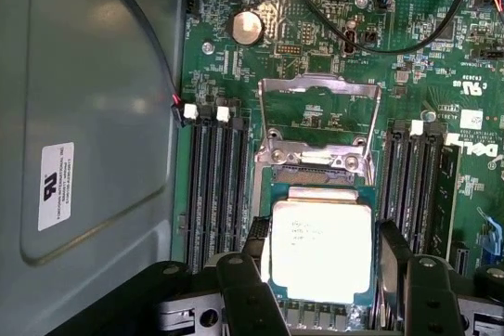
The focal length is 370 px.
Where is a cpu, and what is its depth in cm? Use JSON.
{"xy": [321, 252], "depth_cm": 14.0}
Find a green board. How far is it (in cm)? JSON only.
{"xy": [414, 84], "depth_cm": 22.6}
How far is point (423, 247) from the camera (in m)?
0.229
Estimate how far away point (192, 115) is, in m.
0.219
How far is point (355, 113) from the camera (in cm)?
23.0
